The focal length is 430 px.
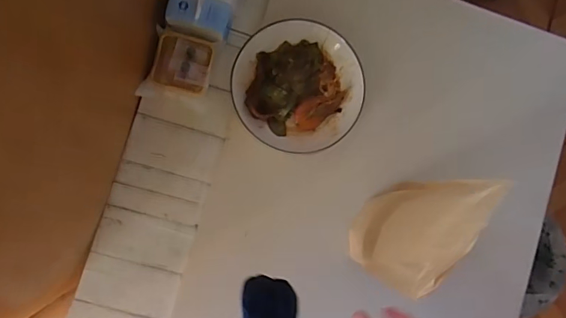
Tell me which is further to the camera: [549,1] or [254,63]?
[549,1]

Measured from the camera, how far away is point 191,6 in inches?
24.58

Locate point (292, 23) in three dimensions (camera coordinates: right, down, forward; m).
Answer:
(0.015, -0.213, 0.674)

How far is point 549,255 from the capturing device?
1035 mm

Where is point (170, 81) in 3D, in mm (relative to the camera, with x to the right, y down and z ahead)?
(-171, -119, 657)

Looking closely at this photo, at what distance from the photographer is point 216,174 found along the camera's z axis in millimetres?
686

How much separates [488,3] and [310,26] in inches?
30.19

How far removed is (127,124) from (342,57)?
348 mm

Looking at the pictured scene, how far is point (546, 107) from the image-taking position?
72.3 centimetres

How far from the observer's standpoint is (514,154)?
0.74 meters

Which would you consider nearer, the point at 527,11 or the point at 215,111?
the point at 215,111

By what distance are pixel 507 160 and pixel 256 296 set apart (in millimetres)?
508

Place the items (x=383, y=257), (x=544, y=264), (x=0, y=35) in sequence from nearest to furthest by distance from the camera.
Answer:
(x=0, y=35) < (x=383, y=257) < (x=544, y=264)

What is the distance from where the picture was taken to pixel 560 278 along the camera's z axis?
1032mm

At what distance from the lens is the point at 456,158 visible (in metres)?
0.79

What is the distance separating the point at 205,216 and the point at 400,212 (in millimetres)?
302

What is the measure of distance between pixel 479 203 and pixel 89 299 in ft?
1.85

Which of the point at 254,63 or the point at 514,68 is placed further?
the point at 514,68

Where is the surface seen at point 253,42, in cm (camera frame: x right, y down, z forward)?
(-4.5, -18.0, 66.1)

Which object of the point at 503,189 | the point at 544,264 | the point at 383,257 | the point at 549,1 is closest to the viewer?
the point at 503,189

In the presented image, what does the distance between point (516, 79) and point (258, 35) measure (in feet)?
1.46

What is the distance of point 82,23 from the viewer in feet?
1.37

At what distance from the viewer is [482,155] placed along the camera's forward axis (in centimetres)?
76.4
